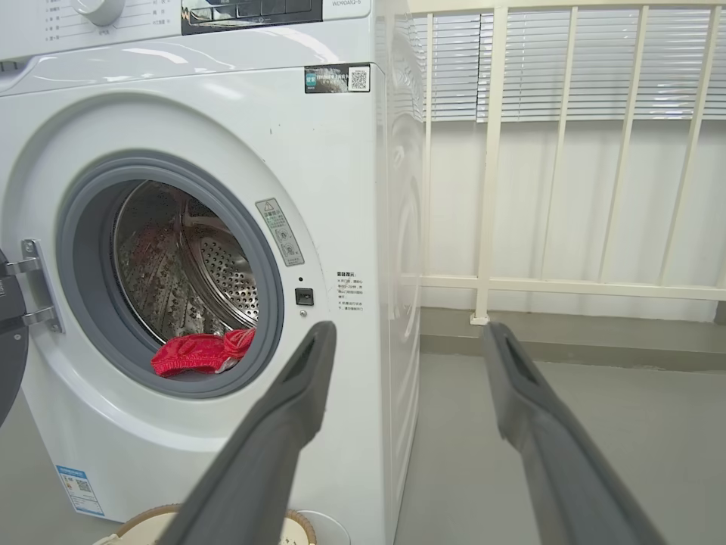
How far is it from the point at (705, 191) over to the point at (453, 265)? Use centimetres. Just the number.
78.0
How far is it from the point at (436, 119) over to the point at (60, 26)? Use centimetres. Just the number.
88.4
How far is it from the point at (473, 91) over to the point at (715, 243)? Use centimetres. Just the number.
87.8
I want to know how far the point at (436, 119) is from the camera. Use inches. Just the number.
42.5
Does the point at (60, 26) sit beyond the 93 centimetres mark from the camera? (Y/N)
N
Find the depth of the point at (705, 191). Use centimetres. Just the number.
98.8
